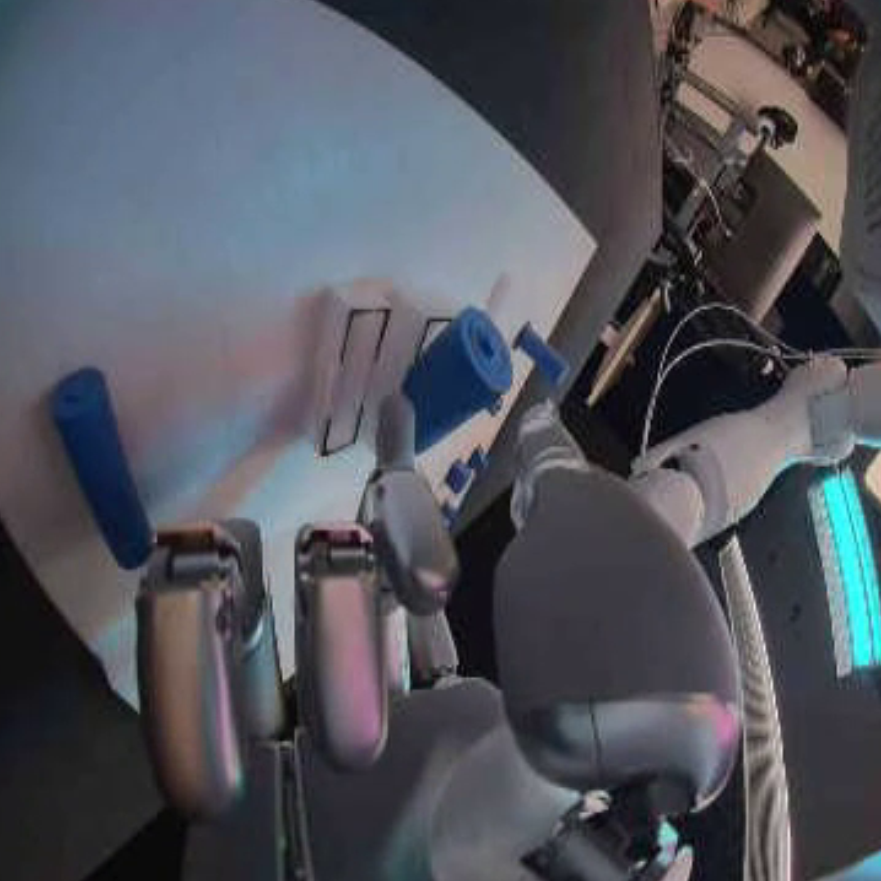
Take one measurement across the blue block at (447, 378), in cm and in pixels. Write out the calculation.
True span ~ 3.0 cm
Edges: (422, 353), (479, 410)
Span in the image = sqrt((479 - 422)**2 + (410 - 353)**2) = 81 px
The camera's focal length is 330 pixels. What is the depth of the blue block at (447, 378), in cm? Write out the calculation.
Depth = focal length * true span / span in the image = 330 * 3.0 / 81 = 12.2 cm
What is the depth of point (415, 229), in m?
0.111
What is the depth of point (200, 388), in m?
0.080
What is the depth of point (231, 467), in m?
0.107
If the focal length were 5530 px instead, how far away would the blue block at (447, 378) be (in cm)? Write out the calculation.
Depth = focal length * true span / span in the image = 5530 * 3.0 / 81 = 204.8 cm
